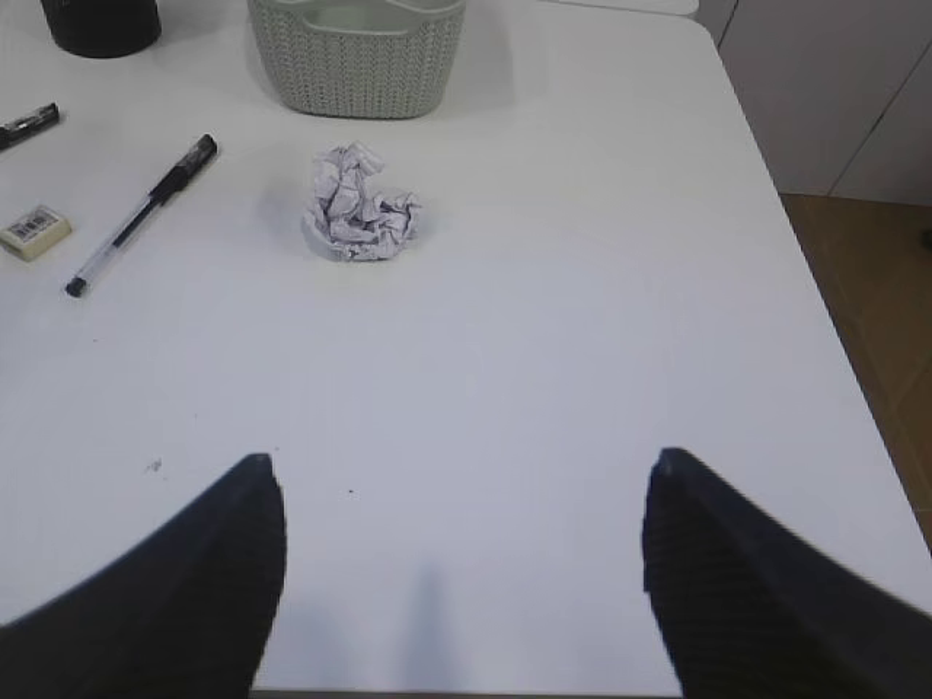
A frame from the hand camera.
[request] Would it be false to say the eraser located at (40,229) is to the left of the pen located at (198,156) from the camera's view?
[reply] no
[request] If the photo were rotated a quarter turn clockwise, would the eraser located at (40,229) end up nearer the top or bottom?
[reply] top
